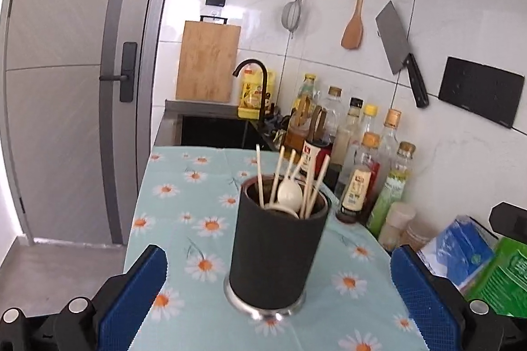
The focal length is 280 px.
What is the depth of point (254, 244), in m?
0.304
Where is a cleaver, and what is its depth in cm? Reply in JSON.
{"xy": [393, 36], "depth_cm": 57.3}
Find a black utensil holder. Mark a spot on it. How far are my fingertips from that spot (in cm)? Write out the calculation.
Where the fingertips would meet: at (280, 243), depth ≈ 13.1 cm
Black utensil holder: at (275, 247), depth ≈ 29.4 cm
Ahead = object depth - fingertip depth = 29.4 - 13.1 = 16.3 cm
Right of the fingertips ≈ -0.6 cm
Down from the fingertips ≈ 4.7 cm
Distance = √(ahead² + right² + down²) = √(16.3² + (-0.6)² + 4.7²) = 17.0 cm
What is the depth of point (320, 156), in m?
0.755
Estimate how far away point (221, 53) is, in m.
1.163
